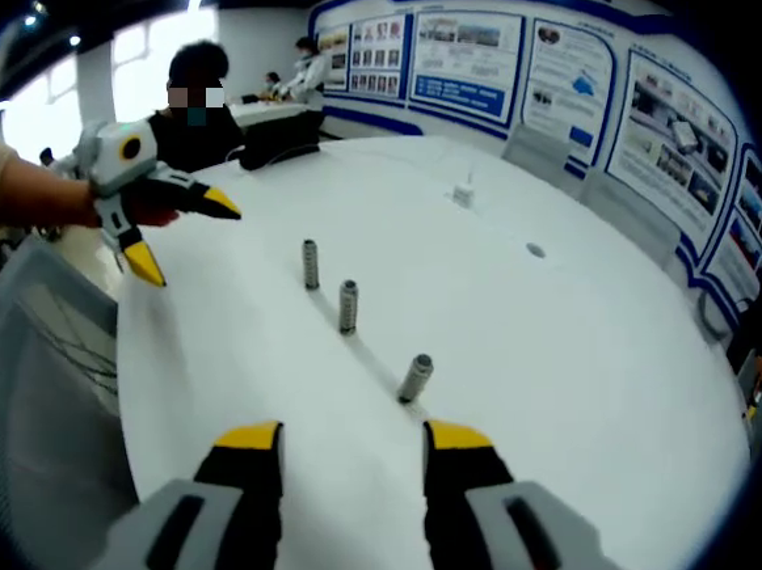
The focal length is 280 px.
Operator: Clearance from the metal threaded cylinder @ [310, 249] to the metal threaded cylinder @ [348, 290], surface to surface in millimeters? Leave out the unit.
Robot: 59
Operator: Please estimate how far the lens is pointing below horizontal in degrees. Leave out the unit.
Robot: 42
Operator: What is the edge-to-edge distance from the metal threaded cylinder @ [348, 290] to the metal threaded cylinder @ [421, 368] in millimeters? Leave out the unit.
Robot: 72
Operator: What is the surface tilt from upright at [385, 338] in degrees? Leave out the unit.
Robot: 90
